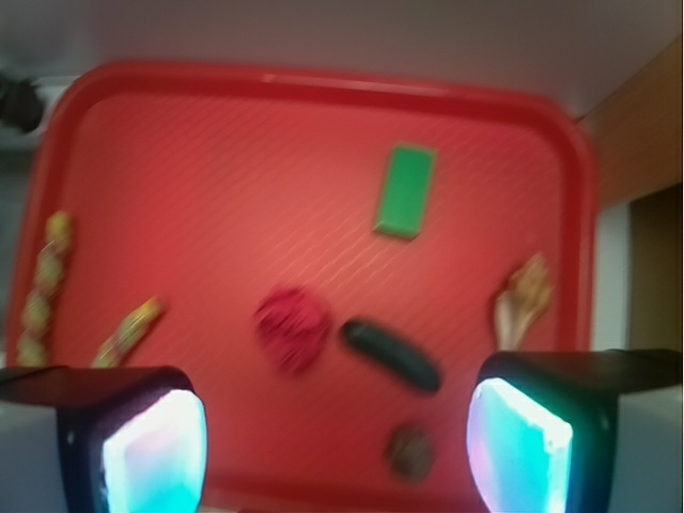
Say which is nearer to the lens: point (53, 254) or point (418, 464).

point (418, 464)

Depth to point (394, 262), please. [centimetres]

27.1

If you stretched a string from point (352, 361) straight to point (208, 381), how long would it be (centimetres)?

10.9

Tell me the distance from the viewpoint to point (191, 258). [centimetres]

27.5

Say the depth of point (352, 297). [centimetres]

26.8

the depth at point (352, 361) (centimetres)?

26.3

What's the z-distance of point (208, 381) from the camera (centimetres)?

26.3

